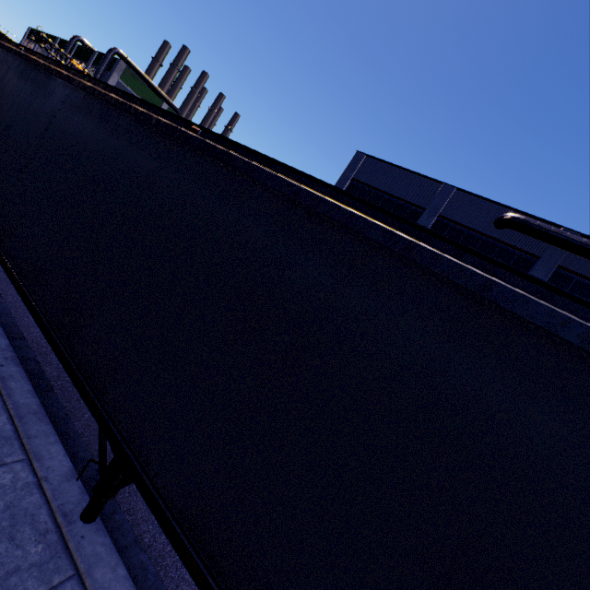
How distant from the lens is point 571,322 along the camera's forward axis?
1.50 meters

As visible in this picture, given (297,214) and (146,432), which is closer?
(297,214)

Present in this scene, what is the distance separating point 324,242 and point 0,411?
404cm

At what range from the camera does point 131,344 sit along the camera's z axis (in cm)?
276

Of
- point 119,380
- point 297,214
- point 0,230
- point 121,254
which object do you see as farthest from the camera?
point 0,230

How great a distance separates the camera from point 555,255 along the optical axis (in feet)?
61.4

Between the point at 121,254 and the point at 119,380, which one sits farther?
the point at 121,254

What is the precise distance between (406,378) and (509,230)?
23648 millimetres

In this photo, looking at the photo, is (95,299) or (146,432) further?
(95,299)

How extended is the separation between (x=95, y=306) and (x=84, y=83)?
3.37 m

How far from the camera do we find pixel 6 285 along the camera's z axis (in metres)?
5.84

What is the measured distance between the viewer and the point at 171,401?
2441 millimetres

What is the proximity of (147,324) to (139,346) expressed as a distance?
207 millimetres

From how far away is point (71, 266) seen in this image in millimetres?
3402

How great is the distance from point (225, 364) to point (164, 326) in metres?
0.75

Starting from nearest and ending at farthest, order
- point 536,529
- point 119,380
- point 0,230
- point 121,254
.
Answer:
point 536,529, point 119,380, point 121,254, point 0,230

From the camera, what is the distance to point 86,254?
3332 mm

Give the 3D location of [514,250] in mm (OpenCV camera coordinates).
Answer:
(14778, -3005, 19828)

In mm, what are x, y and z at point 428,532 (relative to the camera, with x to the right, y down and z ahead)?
(712, 1269, 1577)

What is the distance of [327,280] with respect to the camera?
6.86 feet

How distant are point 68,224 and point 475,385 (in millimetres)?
4459

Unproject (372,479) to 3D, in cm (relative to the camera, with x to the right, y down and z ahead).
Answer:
(46, 108, 173)

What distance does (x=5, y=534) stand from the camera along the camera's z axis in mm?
2422
